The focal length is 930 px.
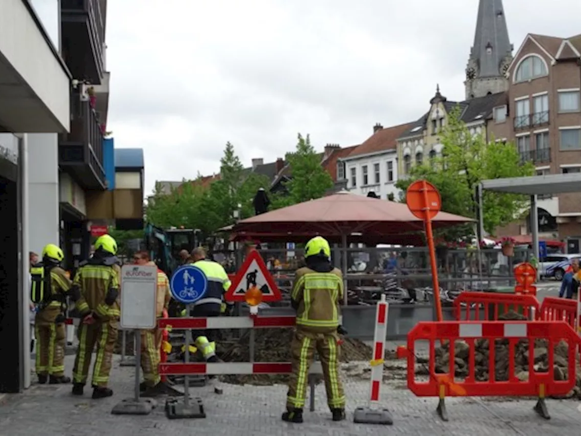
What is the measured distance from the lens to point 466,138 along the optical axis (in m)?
49.7

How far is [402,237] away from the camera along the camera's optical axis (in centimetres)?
2159

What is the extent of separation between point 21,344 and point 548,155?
5914cm

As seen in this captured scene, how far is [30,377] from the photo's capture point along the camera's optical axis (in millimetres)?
11692

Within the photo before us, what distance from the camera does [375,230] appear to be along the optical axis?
18.7 m

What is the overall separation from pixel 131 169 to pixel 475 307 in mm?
17591

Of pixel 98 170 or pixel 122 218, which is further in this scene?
pixel 122 218

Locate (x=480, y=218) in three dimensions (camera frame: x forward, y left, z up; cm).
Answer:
(2416, -496, -1)

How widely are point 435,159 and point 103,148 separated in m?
26.5

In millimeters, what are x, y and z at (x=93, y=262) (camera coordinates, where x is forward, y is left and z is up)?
(10355, 2199, -493)

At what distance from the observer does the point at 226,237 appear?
3871 centimetres

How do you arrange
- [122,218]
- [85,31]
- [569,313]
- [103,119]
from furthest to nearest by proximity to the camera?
1. [103,119]
2. [122,218]
3. [85,31]
4. [569,313]

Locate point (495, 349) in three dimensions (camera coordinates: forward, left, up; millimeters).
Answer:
(11065, -2456, -1573)

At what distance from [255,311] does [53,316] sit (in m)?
3.23

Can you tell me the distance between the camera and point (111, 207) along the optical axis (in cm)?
2913

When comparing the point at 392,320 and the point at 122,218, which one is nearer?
the point at 392,320

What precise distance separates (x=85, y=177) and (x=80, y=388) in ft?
47.7

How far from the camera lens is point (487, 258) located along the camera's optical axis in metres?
17.0

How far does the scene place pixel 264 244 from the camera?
94.4 ft

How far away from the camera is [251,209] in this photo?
60.1 metres

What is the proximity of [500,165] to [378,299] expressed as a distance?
3580 centimetres

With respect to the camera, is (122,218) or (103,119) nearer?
(122,218)

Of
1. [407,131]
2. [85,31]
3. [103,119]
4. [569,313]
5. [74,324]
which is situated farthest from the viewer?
[407,131]
